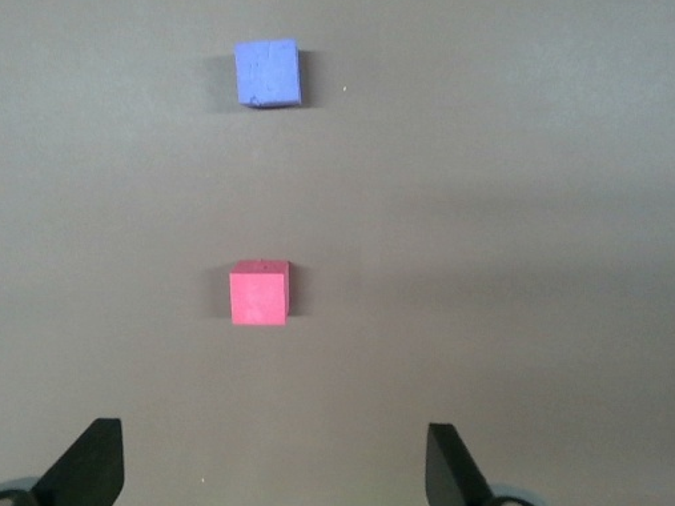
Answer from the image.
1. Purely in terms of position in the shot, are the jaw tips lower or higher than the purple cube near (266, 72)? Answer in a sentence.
The jaw tips are lower in the shot.
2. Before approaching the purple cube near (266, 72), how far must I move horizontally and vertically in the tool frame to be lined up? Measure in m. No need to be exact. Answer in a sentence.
To line the gripper up with the purple cube near (266, 72) in its own frame, it should move 0.03 metres to the left and 0.21 metres up.
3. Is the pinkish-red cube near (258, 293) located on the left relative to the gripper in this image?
Yep
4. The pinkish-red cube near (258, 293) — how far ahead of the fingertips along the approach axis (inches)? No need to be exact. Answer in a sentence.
The approach depth from the fingertips to the pinkish-red cube near (258, 293) is about 16 inches.
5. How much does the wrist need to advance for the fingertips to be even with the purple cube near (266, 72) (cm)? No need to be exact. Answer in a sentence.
Ignoring sideways offset, the purple cube near (266, 72) is ahead of the fingertips along the gripper's pointing direction by 37 centimetres.
